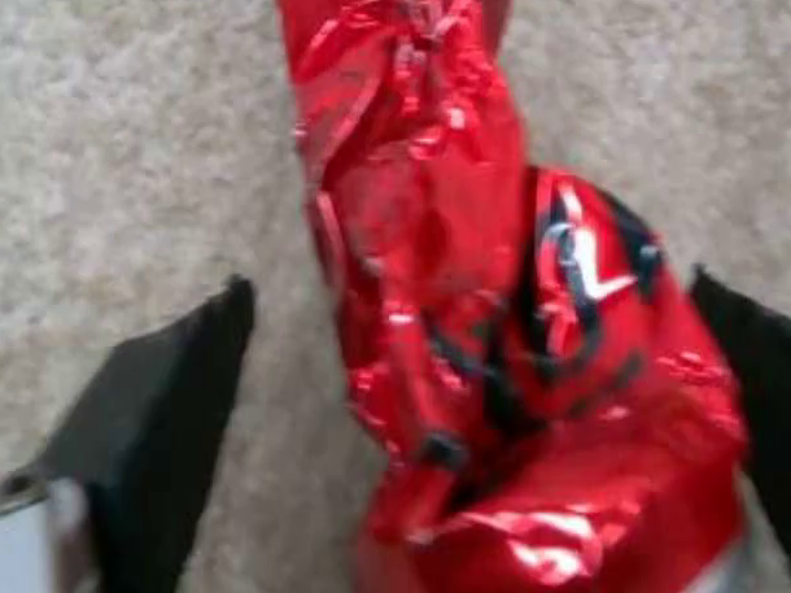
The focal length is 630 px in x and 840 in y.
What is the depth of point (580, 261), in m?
0.089
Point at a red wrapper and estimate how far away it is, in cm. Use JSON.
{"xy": [543, 388], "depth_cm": 8.4}
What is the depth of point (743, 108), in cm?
16.7
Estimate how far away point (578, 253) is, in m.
0.090
